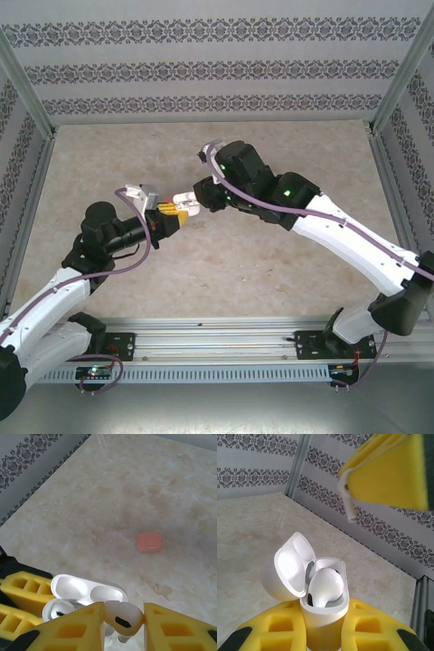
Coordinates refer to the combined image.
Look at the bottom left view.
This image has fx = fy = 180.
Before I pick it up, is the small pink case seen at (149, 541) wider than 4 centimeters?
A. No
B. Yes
B
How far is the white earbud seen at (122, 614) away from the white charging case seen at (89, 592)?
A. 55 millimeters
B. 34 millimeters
A
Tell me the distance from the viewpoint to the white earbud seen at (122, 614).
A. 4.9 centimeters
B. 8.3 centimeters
B
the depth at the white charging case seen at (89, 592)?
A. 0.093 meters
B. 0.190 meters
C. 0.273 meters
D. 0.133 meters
D
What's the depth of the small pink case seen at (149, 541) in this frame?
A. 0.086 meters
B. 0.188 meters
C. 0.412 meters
C
